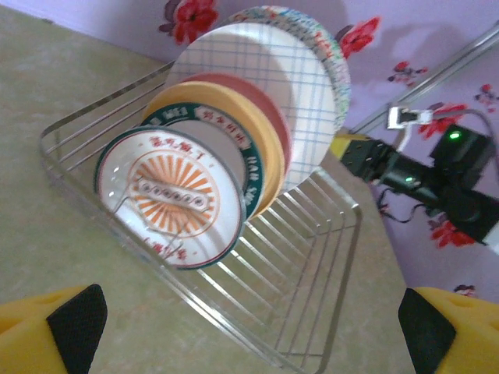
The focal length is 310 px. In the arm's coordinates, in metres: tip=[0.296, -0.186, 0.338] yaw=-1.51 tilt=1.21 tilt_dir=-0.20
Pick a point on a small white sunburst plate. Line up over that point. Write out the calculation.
Small white sunburst plate: at (182, 206)
Spot straight below the gripper: (72, 362)
Gap right in the image ≈ 0.052 m
Gap up in the image ≈ 0.158 m
Image right, in the arm's axes = (cos(yaw), sin(yaw)) = (cos(-1.51), sin(-1.51)) = (0.061, -0.998)
Image up, in the arm's axes = (-sin(yaw), cos(yaw)) = (0.998, 0.061)
Move = gap right × image right + gap up × image up = 0.052 × (0.061, -0.998) + 0.158 × (0.998, 0.061) = (0.161, -0.042) m
Target = tip + move = (0.296, -0.186) + (0.161, -0.042) = (0.457, -0.228) m
Length of the move = √(0.161² + (-0.042)²) = 0.166 m
Lined up already (within 0.02 m)? 0.166 ≥ 0.02, so no
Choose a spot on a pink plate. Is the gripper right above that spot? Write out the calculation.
Pink plate: at (236, 83)
Spot straight below the gripper: (72, 362)
Gap right in the image ≈ 0.054 m
Gap up in the image ≈ 0.278 m
Image right, in the arm's axes = (cos(yaw), sin(yaw)) = (cos(-1.51), sin(-1.51)) = (0.061, -0.998)
Image up, in the arm's axes = (-sin(yaw), cos(yaw)) = (0.998, 0.061)
Move = gap right × image right + gap up × image up = 0.054 × (0.061, -0.998) + 0.278 × (0.998, 0.061) = (0.281, -0.037) m
Target = tip + move = (0.296, -0.186) + (0.281, -0.037) = (0.577, -0.223) m
Length of the move = √(0.281² + (-0.037)²) = 0.283 m
Lined up (within 0.02 m)? 0.283 ≥ 0.02, so no
